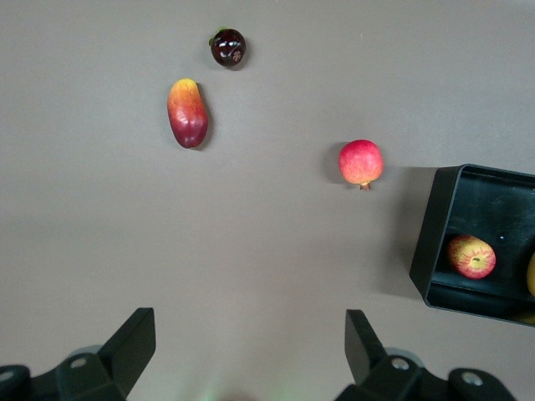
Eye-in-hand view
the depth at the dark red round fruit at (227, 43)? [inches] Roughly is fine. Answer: It's 21 in away.
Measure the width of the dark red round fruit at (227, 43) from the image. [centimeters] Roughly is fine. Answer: Probably around 6 cm.
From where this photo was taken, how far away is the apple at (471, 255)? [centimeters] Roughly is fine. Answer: Maybe 55 cm.
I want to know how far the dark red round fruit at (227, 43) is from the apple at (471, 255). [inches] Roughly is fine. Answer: 22 in
